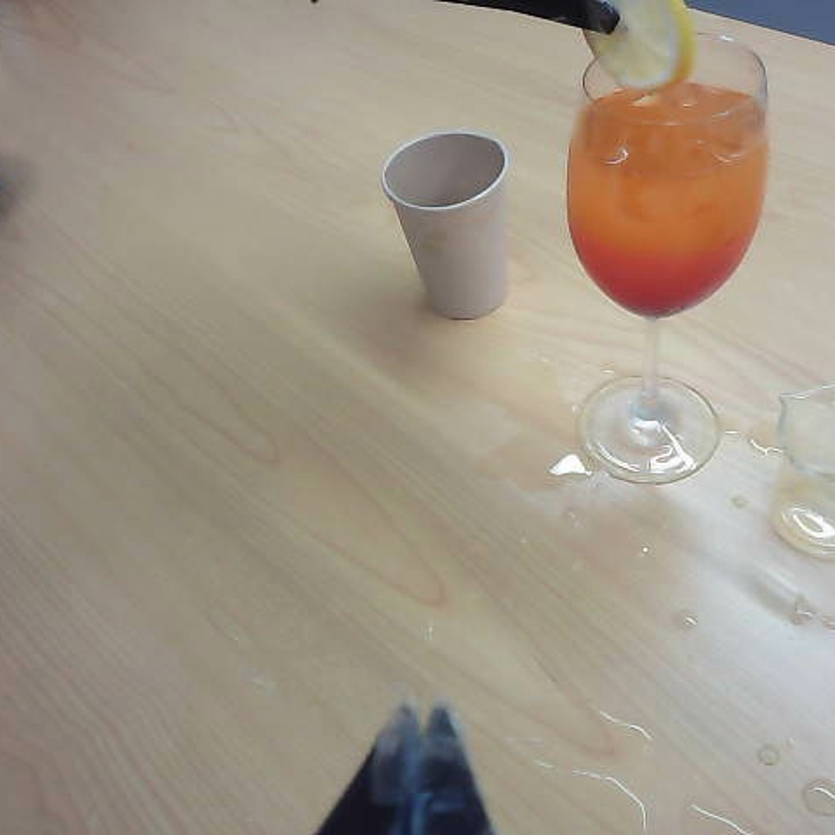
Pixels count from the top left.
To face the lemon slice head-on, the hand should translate 5.8 cm to the right and 4.2 cm up.
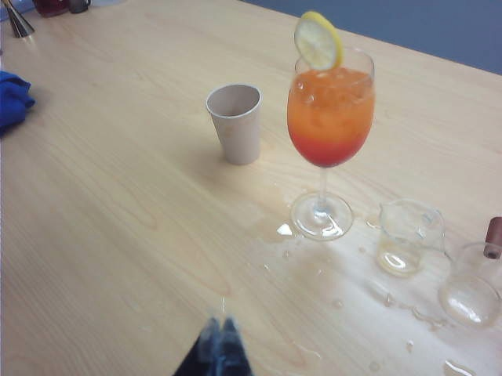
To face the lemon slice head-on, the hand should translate 5.7 cm to the right and 2.7 cm up.
